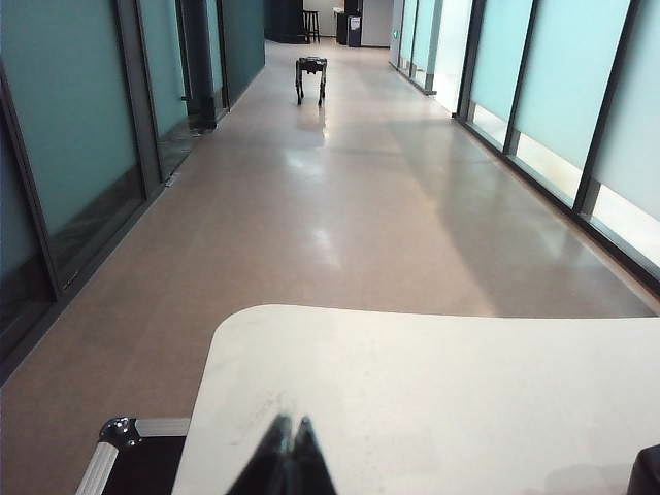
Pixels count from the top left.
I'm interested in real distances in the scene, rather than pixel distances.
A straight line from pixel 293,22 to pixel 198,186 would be 5.68m long.
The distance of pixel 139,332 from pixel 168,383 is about 0.29m.
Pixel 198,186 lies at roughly 2.82m from the camera.
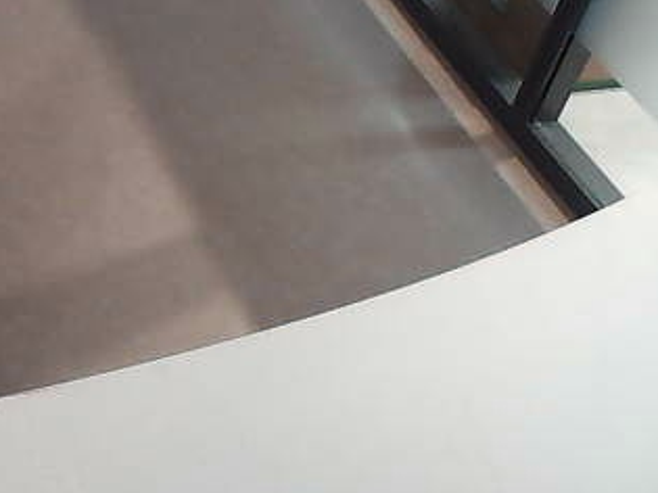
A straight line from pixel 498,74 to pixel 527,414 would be 1.63m long.
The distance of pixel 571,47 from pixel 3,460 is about 1.61m.
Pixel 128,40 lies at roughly 1.87m from the camera.
